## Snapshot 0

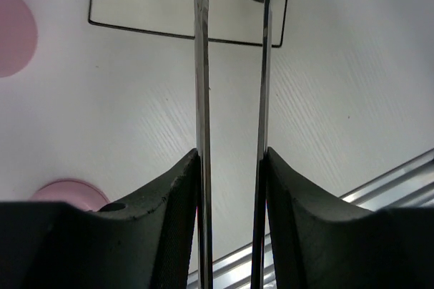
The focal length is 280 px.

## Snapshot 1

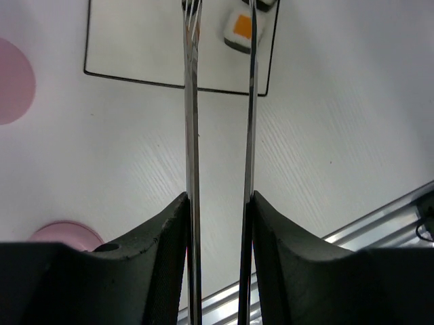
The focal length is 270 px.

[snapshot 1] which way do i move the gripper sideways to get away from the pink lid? right
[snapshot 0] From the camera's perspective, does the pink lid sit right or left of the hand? left
